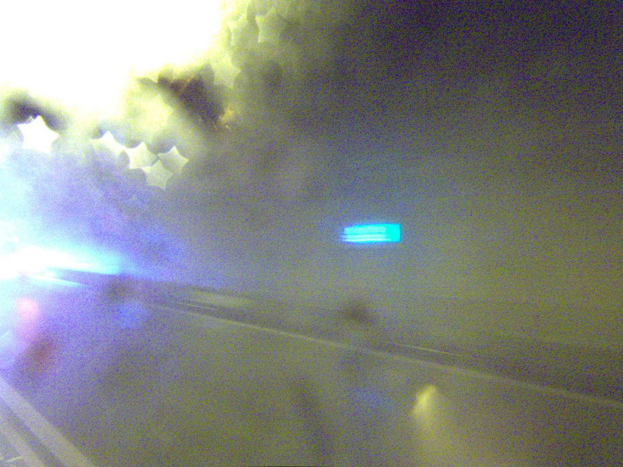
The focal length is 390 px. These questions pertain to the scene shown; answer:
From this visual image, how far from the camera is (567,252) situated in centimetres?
515

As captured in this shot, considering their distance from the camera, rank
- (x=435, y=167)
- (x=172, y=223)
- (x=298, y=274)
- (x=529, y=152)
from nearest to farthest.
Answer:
(x=529, y=152) < (x=435, y=167) < (x=298, y=274) < (x=172, y=223)

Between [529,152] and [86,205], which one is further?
[86,205]

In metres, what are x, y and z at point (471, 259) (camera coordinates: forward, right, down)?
(5.84, 2.34, 0.38)

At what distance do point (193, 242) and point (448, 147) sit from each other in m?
7.06

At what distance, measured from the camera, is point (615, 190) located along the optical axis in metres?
4.87

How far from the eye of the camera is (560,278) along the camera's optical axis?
515 centimetres

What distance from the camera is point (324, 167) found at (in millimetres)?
7504

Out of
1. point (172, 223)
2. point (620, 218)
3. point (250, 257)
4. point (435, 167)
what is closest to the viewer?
point (620, 218)

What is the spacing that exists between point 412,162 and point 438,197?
700 mm

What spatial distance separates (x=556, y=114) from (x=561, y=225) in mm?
1387

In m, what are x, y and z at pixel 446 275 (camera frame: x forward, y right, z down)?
(6.06, 2.05, 0.62)

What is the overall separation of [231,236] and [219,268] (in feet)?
2.78

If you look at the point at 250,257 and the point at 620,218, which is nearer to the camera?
the point at 620,218

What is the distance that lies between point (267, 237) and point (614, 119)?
609 centimetres

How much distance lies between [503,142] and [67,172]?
16161mm

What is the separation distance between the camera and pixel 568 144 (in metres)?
5.14

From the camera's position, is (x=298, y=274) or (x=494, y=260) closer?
(x=494, y=260)

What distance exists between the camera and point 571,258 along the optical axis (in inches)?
201

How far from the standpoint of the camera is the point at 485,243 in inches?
226

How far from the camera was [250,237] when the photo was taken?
8.95 meters

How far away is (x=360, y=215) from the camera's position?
712cm

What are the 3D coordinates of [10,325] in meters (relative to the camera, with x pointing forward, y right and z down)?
(8.12, -6.55, 1.94)
